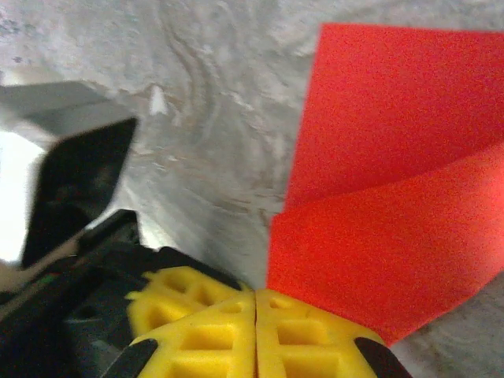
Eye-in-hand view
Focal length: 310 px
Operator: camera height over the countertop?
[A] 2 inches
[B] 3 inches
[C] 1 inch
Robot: B
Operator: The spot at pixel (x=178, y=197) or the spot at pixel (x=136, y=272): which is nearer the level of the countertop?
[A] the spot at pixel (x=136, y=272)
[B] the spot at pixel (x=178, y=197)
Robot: B
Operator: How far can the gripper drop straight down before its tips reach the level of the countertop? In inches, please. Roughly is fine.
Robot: 1 inch
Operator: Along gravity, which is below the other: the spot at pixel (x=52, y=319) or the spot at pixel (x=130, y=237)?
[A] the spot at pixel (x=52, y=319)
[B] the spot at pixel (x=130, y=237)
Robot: B
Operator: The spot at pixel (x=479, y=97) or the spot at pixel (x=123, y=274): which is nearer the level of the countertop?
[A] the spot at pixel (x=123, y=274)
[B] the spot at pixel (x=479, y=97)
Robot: B
